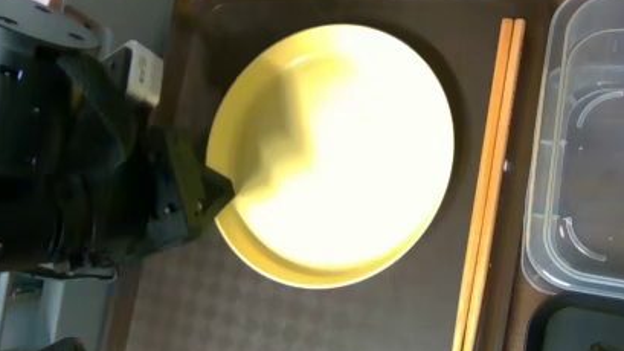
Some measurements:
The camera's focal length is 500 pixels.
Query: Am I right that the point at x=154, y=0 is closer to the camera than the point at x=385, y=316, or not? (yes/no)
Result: no
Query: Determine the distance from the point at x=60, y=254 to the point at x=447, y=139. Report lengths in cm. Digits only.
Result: 23.3
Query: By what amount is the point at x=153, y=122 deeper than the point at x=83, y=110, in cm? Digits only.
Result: 21.0
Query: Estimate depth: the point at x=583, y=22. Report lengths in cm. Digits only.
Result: 25.9
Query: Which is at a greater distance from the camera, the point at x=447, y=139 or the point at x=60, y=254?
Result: point at x=447, y=139
